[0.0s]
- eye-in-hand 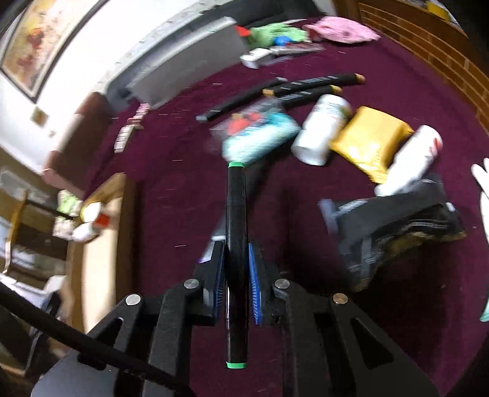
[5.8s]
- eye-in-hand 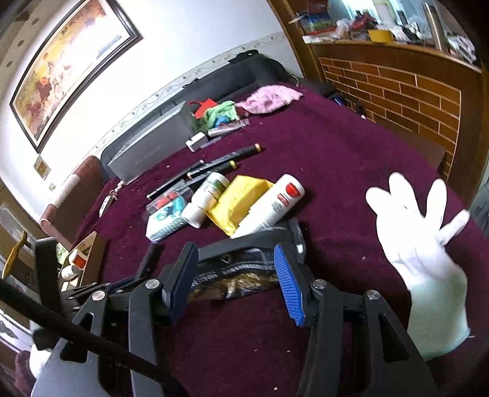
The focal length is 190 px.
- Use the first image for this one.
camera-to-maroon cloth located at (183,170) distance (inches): 10.2
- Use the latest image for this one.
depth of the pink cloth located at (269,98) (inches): 16.1
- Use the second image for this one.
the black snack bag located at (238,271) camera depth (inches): 6.3
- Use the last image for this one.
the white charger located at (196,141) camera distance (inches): 17.3
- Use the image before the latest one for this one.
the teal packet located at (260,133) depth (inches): 7.4
